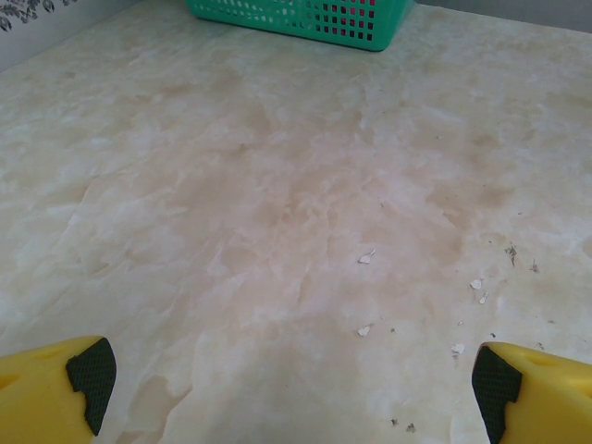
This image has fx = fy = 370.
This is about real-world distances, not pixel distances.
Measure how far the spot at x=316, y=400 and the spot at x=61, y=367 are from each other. About 0.150 m apart.
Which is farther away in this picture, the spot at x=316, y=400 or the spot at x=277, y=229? The spot at x=277, y=229, it's more distant.
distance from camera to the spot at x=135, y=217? Estimated at 0.281 m.
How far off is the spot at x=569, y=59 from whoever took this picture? The camera is 0.404 m from the spot at x=569, y=59.
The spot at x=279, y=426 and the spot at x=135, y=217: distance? Around 0.184 m, point to point.
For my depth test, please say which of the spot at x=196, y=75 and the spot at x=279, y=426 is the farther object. The spot at x=196, y=75 is the farther one.
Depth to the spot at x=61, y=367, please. Close to 0.075 m.
